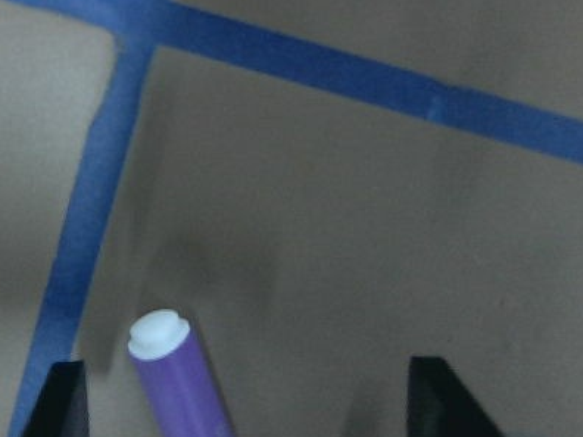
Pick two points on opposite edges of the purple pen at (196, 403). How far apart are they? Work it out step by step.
Real size ≈ 1.6 cm
Edges: (156, 420), (219, 395)
Apparent size = √((219 − 156)² + (420 − 395)²) = 68 px
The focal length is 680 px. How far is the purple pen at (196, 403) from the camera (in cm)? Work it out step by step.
Depth = focal length × real size ÷ apparent size = 680 × 1.6 ÷ 68 = 16.0 cm
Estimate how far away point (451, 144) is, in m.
0.164
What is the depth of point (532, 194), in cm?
16.7
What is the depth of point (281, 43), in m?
0.158
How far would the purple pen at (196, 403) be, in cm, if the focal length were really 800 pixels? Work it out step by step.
Depth = focal length × real size ÷ apparent size = 800 × 1.6 ÷ 68 = 18.8 cm
